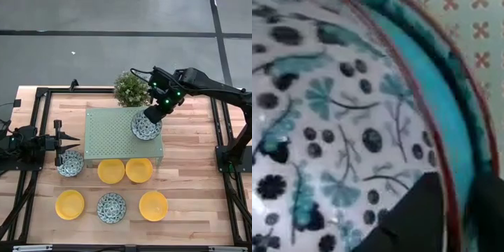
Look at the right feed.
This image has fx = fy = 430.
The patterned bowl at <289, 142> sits 16 cm from the camera.
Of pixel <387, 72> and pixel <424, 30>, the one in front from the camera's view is pixel <424, 30>.
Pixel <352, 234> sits 15 cm from the camera.
